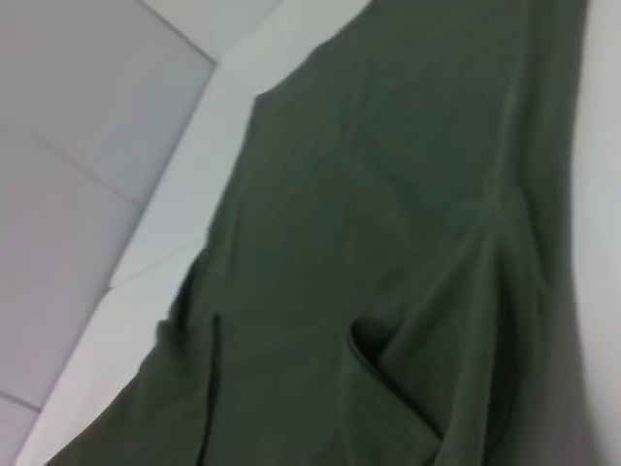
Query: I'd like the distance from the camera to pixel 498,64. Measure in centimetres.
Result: 43.2 centimetres
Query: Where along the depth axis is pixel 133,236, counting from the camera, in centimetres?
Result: 104.1 centimetres
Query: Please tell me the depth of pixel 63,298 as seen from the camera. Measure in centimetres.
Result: 94.5 centimetres
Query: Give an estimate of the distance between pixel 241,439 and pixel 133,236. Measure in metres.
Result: 0.699 metres
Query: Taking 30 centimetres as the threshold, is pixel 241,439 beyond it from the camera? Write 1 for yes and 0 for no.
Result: 1
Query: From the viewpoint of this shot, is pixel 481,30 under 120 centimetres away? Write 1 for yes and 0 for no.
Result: 1
